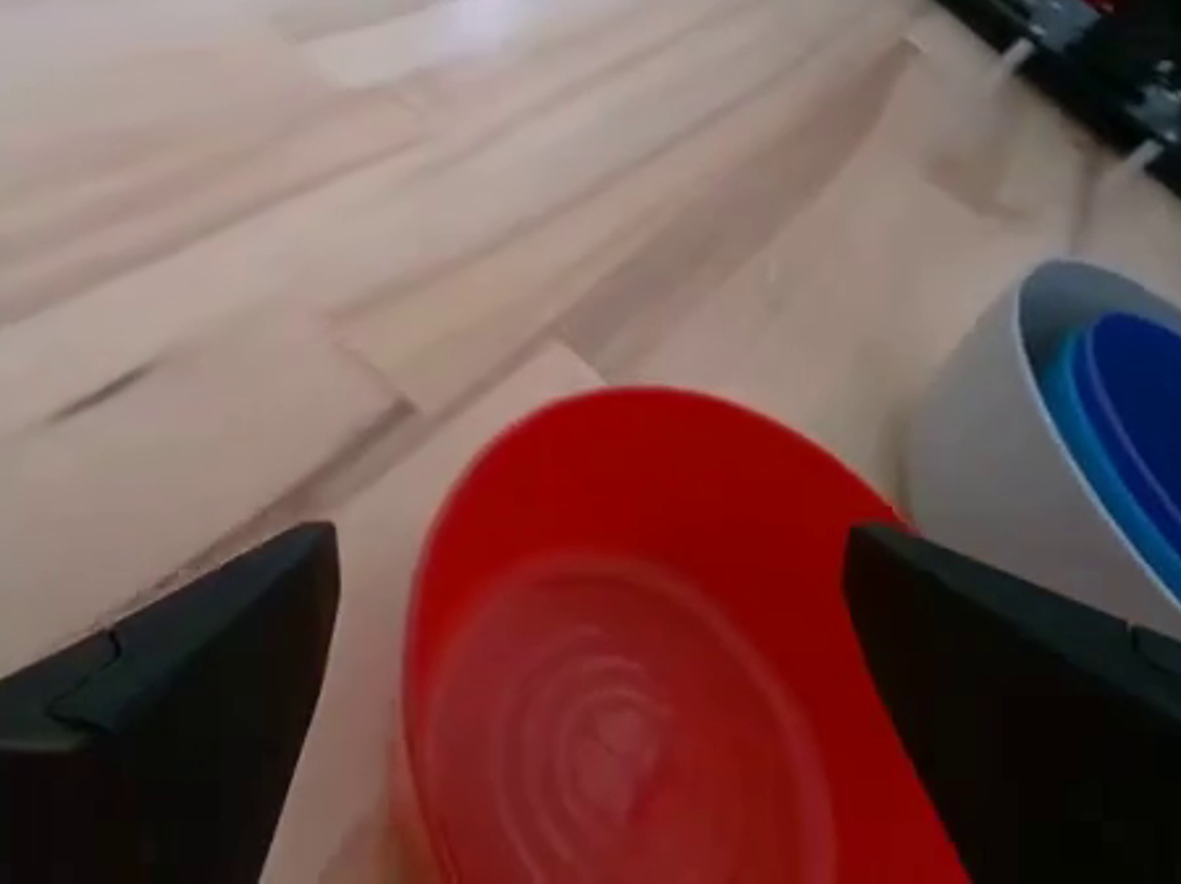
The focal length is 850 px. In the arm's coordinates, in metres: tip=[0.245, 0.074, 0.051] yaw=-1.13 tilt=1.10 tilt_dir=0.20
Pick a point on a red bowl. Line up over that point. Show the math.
Red bowl: pixel (652, 741)
Spot straight below the gripper: (427, 728)
Gap right in the picture ~ 0.049 m
Gap up in the picture ~ 0.005 m
Picture right, in the arm's axes = (cos(yaw), sin(yaw)) = (cos(-1.13), sin(-1.13)) = (0.427, -0.904)
Picture up, in the arm's axes = (-sin(yaw), cos(yaw)) = (0.904, 0.427)
Move = gap right * picture right + gap up * picture up = 0.049 * (0.427, -0.904) + 0.005 * (0.904, 0.427) = (0.025, -0.042) m
Target = tip + move = (0.245, 0.074) + (0.025, -0.042) = (0.270, 0.032) m
Distance to move = sqrt(0.025**2 + (-0.042)**2) = 0.049 m
Lined up before moving (within 0.02 m)? 0.049 >= 0.02, so no
